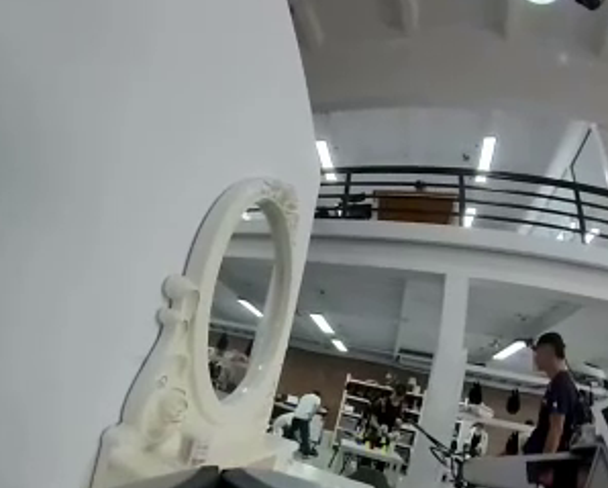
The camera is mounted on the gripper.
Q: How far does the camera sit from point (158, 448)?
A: 42.9 centimetres
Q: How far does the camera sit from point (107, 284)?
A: 40.1 centimetres
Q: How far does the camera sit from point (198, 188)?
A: 62.9 centimetres
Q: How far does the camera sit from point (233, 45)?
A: 76.1 centimetres
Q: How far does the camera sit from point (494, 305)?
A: 347.8 centimetres
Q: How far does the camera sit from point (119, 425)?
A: 38.3 centimetres
